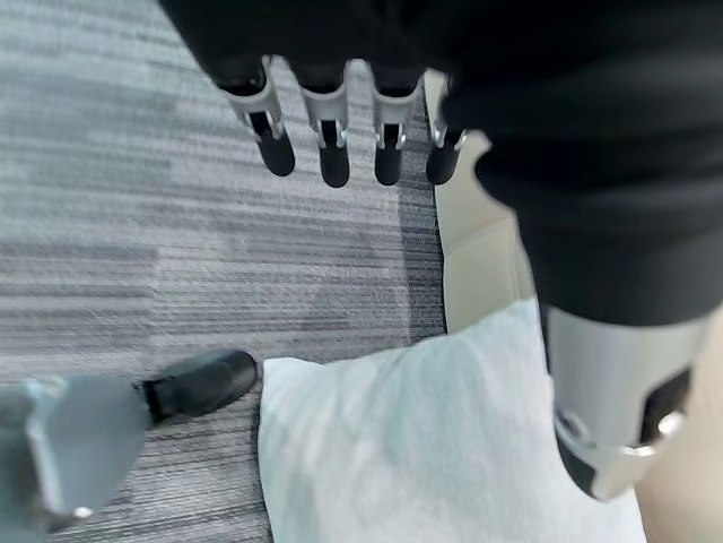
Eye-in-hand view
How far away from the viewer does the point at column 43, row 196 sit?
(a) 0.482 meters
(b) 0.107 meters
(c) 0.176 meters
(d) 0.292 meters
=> (a)
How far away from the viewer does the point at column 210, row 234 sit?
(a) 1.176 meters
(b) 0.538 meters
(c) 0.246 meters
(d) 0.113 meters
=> (b)
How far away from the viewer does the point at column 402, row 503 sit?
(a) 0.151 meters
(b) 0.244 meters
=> (b)
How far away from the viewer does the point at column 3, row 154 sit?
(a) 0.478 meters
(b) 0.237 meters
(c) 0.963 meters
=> (a)
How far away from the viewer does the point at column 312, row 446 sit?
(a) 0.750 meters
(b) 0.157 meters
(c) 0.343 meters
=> (c)
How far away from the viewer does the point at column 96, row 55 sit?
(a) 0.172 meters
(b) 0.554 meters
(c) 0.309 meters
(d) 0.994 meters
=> (b)
